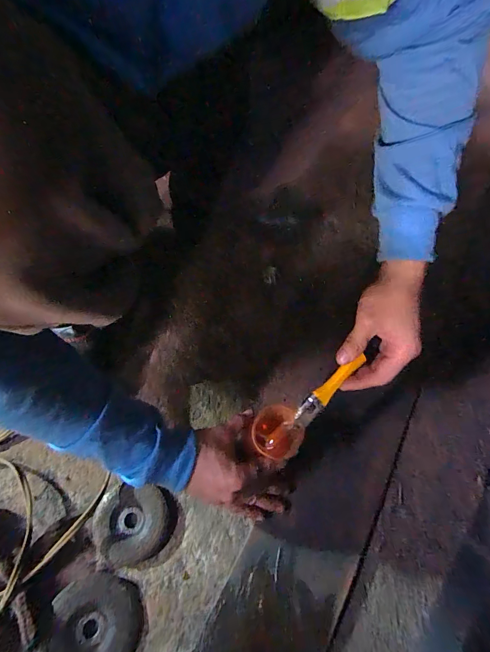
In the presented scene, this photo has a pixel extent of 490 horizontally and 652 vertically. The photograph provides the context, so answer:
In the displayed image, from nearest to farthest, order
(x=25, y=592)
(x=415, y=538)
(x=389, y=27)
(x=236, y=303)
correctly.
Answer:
(x=389, y=27), (x=25, y=592), (x=415, y=538), (x=236, y=303)

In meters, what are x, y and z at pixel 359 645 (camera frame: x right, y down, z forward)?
(0.125, 0.347, 0.366)

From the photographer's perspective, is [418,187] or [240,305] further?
[240,305]

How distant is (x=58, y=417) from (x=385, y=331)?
1.036 feet

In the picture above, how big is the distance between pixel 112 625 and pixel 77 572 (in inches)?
2.60

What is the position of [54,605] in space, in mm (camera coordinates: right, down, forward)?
(-199, 291, 349)

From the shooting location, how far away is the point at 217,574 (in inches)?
15.13

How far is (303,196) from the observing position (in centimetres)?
54.7

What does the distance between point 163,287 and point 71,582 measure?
1.230 feet

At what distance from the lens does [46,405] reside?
29.8 centimetres

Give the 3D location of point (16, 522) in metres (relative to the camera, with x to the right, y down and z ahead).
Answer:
(-0.265, 0.228, 0.388)

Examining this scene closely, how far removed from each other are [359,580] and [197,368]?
0.324 metres

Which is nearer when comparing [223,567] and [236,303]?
[223,567]

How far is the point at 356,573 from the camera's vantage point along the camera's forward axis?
1.294 feet

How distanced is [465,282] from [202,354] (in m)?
0.481

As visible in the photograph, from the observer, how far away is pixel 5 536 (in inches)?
14.84

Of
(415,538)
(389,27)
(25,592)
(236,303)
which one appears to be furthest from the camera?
(236,303)

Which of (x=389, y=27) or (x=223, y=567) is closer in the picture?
(x=389, y=27)

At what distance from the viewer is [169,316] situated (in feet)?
1.672

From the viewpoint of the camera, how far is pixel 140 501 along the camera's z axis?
404 millimetres

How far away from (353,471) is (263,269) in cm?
32.5

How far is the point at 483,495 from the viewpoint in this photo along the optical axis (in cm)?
42.9

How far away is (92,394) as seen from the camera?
34.6 cm
